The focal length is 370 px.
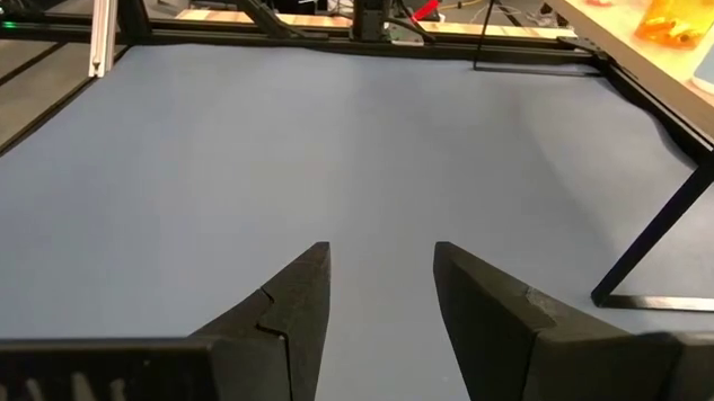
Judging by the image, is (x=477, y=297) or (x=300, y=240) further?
(x=300, y=240)

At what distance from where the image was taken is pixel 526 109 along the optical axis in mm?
467

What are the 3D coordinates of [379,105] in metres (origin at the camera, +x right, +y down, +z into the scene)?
(0.028, -0.119, 0.457)

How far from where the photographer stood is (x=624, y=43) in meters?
0.24

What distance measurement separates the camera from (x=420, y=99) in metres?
0.47

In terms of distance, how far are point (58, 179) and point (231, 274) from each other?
0.679 feet

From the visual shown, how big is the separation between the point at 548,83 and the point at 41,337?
0.62 m

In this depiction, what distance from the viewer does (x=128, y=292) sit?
25.2cm

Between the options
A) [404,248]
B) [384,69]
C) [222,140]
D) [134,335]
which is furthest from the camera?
[384,69]

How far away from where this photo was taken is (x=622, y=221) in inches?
12.78

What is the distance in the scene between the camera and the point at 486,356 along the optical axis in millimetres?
77

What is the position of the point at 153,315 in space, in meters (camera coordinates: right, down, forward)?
(-0.134, 0.076, 0.240)

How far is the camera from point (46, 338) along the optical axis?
22.5 cm

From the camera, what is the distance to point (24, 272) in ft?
0.85

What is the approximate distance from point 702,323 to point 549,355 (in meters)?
0.29

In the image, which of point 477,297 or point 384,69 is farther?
point 384,69

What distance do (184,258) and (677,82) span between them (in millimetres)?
334

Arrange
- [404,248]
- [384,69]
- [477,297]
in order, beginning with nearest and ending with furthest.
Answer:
[477,297]
[404,248]
[384,69]

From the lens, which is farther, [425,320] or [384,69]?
[384,69]

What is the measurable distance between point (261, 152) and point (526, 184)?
26.4 centimetres

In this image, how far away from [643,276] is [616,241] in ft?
0.12

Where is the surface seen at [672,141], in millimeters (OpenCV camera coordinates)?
(367, -69, 423)

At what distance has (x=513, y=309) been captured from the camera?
0.07 metres
